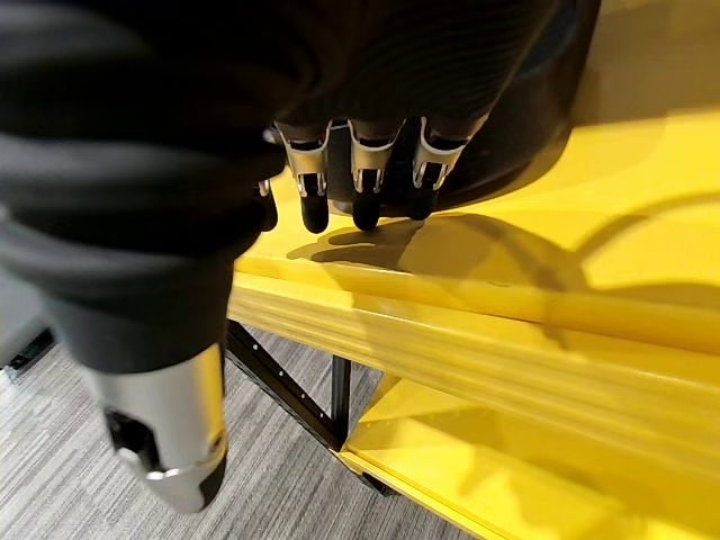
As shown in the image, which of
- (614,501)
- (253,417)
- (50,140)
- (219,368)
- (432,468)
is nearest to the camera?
(50,140)

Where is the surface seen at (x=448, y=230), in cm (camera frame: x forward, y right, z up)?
(16.7, 5.0, 2.7)

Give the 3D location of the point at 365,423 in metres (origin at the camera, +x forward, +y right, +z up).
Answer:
(0.617, 0.038, -0.237)

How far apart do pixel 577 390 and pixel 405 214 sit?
0.367 ft

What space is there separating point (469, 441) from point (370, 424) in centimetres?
17.7

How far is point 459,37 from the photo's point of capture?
68 mm

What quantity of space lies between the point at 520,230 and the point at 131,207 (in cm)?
14.7

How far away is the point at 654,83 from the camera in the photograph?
0.182 m

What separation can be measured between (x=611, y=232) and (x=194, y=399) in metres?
0.150

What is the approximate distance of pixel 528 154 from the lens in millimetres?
187

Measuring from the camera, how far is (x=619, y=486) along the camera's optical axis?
1.216ft

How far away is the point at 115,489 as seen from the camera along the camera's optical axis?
0.946m

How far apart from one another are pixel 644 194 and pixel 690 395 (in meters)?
0.102

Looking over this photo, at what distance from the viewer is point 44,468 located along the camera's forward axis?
0.998m

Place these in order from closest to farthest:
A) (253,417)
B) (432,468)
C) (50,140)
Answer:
(50,140) < (432,468) < (253,417)

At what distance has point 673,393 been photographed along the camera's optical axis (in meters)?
0.084

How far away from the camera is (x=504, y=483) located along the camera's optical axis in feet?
1.412

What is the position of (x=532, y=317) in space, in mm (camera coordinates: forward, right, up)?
(113, 60, -10)

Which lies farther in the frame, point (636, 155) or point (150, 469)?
point (636, 155)

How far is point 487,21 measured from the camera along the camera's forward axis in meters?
0.065

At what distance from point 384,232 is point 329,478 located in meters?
0.796

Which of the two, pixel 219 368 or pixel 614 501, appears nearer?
pixel 219 368
